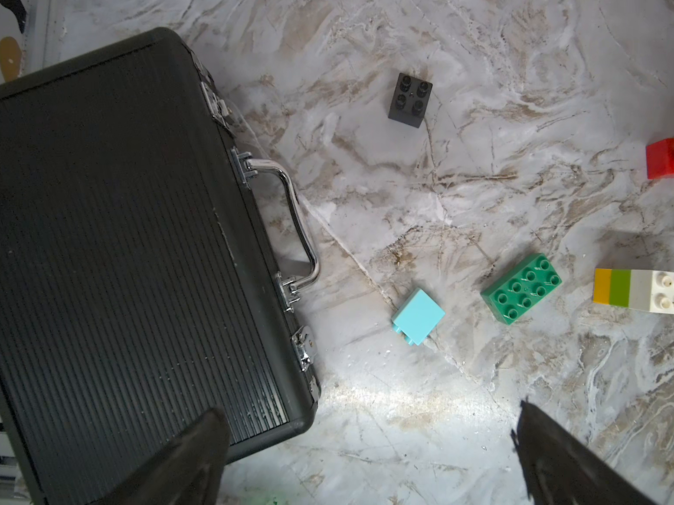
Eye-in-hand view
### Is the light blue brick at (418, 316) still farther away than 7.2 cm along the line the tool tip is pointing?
Yes.

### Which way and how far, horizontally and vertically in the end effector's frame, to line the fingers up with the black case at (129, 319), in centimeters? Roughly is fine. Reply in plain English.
The alignment correction needed for the black case at (129, 319) in the gripper's frame is 17 cm to the left and 4 cm down.

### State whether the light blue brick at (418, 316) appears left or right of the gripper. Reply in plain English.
To center on the light blue brick at (418, 316), the arm must translate right.

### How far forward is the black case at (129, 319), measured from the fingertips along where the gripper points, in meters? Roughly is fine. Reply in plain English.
The gripper's remaining advance to be level with the black case at (129, 319) is 0.10 m.

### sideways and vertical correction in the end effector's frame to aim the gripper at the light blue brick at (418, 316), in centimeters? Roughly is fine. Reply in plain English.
In the tool frame, pointing the fingers straight at the light blue brick at (418, 316) calls for a shift of 4 cm to the right and 8 cm down.

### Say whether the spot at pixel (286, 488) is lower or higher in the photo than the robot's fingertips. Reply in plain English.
The spot at pixel (286, 488) is lower in the photo.

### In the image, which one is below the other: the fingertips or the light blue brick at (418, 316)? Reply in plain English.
The fingertips appear below the light blue brick at (418, 316) in the image.

